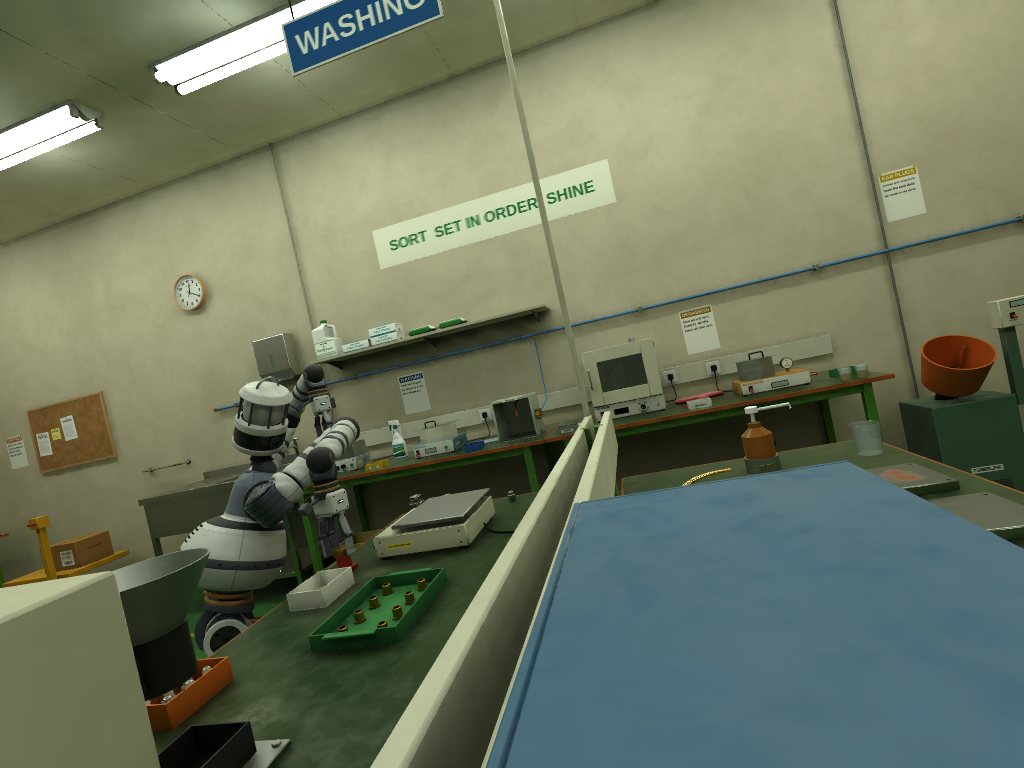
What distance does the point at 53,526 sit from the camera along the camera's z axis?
4.75m

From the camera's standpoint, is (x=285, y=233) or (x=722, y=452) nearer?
(x=722, y=452)

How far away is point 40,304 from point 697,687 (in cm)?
627.4

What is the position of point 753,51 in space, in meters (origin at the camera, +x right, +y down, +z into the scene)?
(1.532, -2.109, 3.228)

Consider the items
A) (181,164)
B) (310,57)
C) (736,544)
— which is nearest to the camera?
(736,544)

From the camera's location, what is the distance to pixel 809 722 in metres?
0.13

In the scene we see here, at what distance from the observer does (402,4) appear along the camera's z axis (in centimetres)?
200.8

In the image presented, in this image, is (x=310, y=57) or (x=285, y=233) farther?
(x=285, y=233)

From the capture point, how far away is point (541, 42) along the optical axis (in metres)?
3.50

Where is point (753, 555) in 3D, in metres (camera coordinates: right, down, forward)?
(0.105, 0.075, 0.222)

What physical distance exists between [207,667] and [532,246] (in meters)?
3.19

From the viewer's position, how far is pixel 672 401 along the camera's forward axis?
338.9cm

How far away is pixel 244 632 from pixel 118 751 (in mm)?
653

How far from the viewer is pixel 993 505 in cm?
83.7

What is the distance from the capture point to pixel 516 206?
361.6 centimetres

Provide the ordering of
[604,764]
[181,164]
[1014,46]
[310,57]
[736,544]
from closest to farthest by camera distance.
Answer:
[604,764]
[736,544]
[310,57]
[1014,46]
[181,164]

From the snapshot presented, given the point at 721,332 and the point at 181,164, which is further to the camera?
the point at 181,164

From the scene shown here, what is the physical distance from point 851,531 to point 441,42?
151.45 inches

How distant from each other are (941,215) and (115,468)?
6.55 metres

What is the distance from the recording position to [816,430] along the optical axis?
3.29m

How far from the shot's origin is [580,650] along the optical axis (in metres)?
0.18

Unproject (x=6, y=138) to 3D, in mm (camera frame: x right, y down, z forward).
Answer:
(-3155, -1532, 3177)

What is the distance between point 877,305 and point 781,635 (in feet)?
12.35
